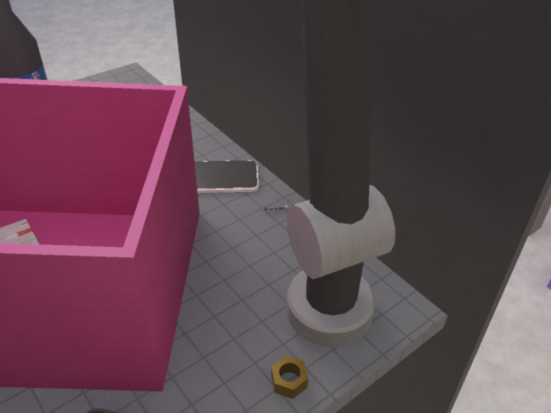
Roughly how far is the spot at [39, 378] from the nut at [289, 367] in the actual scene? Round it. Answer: about 28 centimetres
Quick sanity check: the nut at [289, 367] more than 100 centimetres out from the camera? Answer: no
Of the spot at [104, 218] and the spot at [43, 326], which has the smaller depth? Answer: the spot at [43, 326]
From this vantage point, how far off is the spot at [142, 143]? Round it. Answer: about 77 centimetres
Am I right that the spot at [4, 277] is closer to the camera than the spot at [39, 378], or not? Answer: yes
